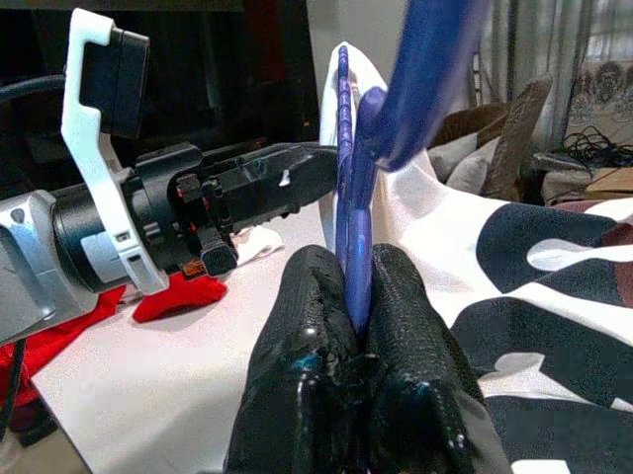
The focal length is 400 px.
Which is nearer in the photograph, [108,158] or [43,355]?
[108,158]

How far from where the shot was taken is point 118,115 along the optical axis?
161 millimetres

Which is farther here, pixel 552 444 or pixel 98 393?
pixel 98 393

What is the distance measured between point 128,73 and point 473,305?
18.6cm

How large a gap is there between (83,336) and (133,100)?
44.2 centimetres

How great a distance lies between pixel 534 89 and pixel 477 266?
47.87 inches

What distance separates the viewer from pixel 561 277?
182mm

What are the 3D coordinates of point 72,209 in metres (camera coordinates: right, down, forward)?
(-0.103, -0.009, 0.171)

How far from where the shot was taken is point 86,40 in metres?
0.147

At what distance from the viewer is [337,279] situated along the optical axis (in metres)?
0.077

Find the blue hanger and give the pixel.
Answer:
(351,178)

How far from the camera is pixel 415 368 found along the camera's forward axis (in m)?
0.057

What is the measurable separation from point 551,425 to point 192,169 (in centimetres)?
19.8

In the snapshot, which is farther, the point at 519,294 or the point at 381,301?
the point at 519,294

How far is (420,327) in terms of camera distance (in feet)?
0.211

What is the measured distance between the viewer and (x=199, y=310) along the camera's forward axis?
0.514 metres

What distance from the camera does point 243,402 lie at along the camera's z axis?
63 millimetres

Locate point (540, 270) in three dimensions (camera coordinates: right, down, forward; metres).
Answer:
(0.112, 0.019, 0.196)
